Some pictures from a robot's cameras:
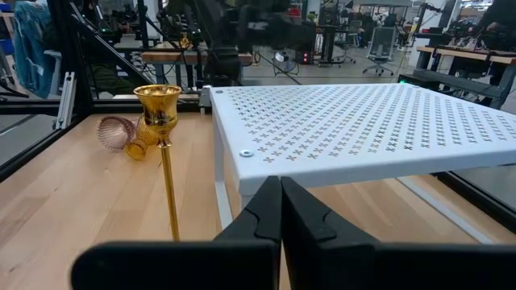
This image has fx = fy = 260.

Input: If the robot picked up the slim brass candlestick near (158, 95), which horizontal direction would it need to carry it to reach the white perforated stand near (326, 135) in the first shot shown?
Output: right
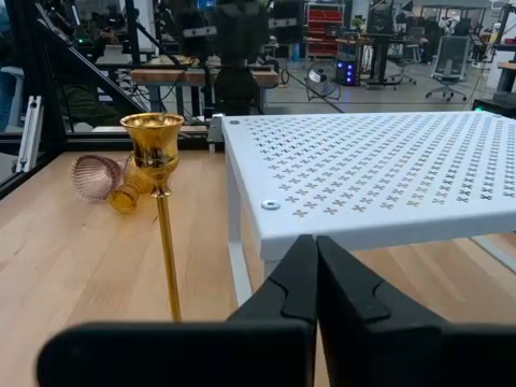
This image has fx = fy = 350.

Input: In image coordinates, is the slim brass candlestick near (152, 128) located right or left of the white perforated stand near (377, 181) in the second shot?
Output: left
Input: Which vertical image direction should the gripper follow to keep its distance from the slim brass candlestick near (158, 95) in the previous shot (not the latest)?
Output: down
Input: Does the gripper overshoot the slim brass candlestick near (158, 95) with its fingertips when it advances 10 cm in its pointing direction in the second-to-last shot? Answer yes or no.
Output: yes
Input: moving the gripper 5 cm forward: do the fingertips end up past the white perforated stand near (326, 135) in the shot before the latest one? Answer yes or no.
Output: no
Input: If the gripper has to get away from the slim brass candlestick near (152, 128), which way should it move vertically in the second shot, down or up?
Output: down
